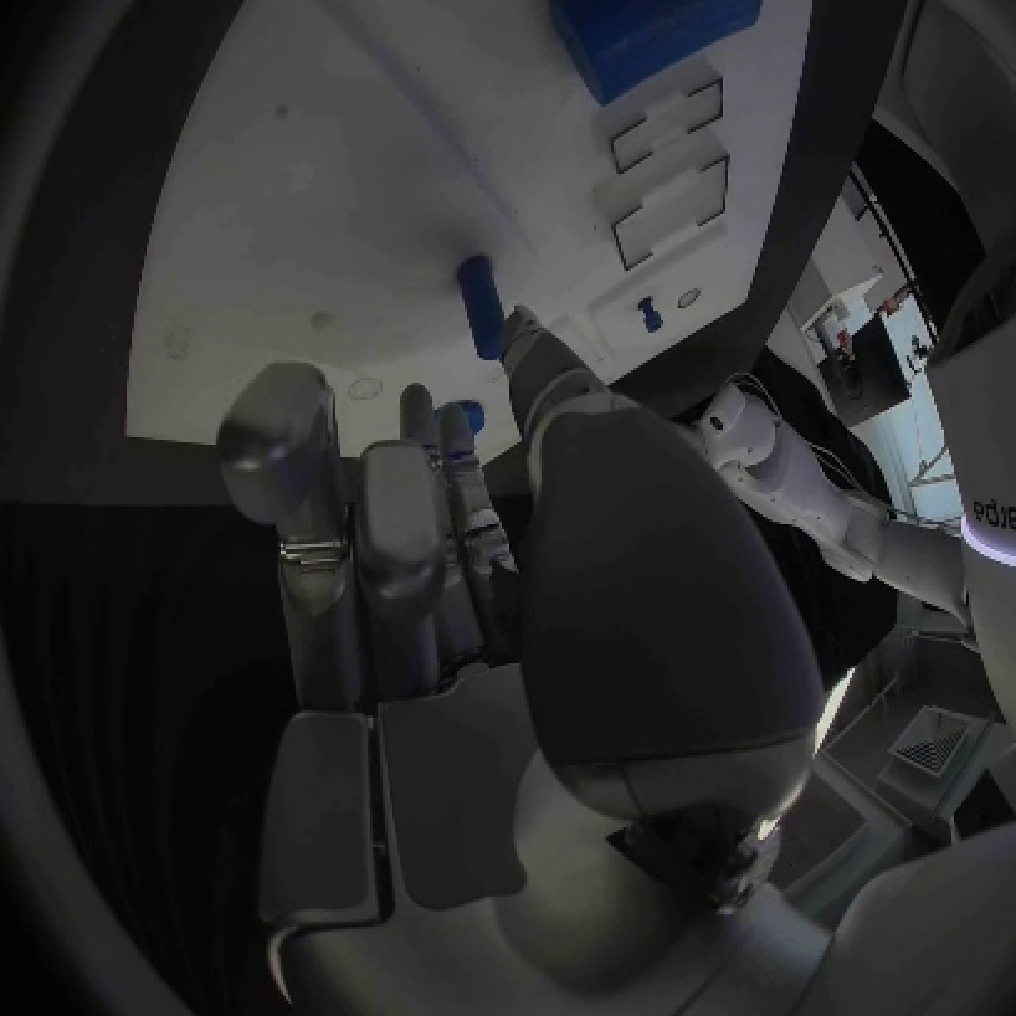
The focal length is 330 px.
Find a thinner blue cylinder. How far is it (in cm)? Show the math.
Position in the image: (483, 309)
Edge pixels: (471, 260), (496, 358)
Size in pixels = sqrt((496 - 471)**2 + (358 - 260)**2) = 101 px
Physical size ~ 4.0 cm
Depth = focal length * physical size / size in pixels = 330 * 4.0 / 101 = 13.1 cm
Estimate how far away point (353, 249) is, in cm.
10.5
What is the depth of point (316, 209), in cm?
8.4
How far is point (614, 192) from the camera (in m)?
0.13
